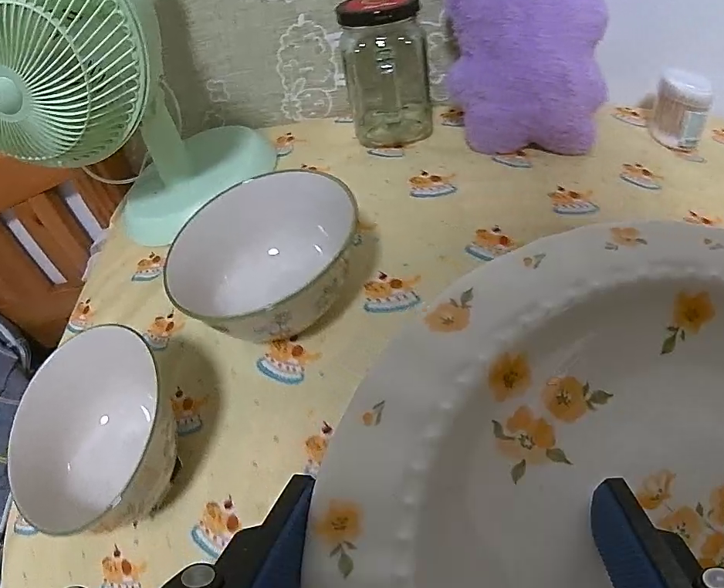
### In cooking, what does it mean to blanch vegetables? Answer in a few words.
Boil briefly, then cool quickly

### How far does the purple plush toy seen at 528,42 lie from the point of view of this shot in centimetres?
About 33.0 centimetres.

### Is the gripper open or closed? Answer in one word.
Open

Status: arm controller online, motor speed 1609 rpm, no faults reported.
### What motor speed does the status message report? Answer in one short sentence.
The reported motor speed is 1609 rpm.

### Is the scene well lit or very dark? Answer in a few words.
Fairly well lit

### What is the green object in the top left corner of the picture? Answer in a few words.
A small electric fan

### For this image, determine the depth of the surface at 147,22. (Unit: centimetres)
About 25.4 centimetres.

